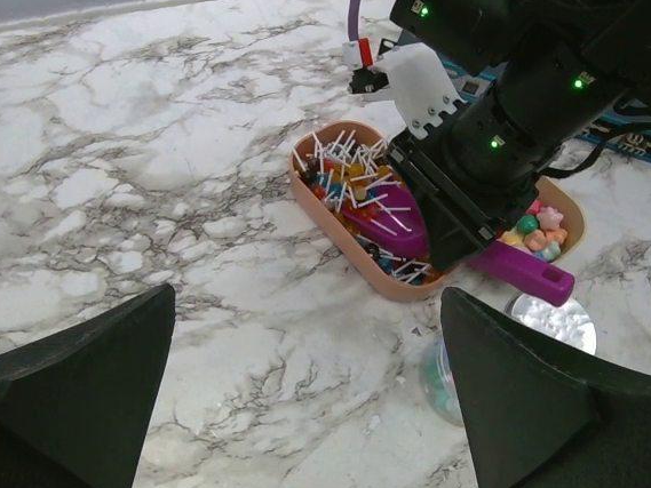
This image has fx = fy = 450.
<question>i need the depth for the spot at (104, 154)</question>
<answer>roughly 18.0 in</answer>
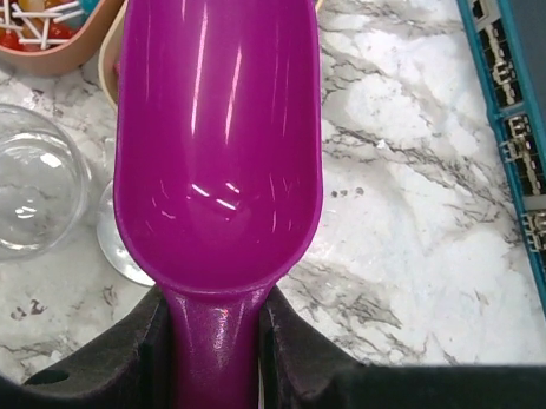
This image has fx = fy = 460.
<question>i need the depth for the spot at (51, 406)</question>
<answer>roughly 1.6 in</answer>
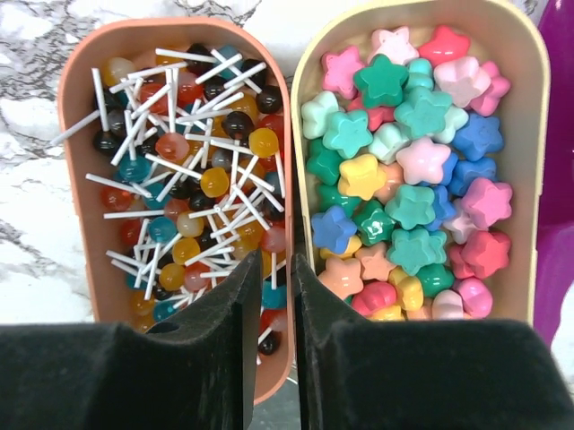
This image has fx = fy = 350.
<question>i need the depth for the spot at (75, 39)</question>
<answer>roughly 7.2 in</answer>
